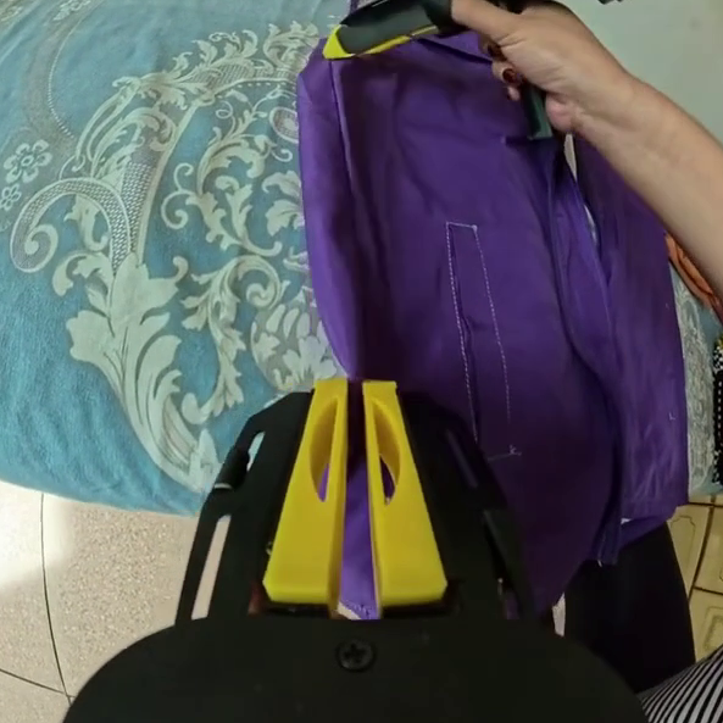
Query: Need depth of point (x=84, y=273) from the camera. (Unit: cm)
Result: 15.1
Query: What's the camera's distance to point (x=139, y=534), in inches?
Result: 23.0
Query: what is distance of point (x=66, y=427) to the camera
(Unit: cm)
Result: 13.6
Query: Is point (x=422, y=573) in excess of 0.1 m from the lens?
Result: No.
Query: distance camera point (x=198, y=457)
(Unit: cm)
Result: 16.1
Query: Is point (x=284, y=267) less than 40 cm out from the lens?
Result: Yes.
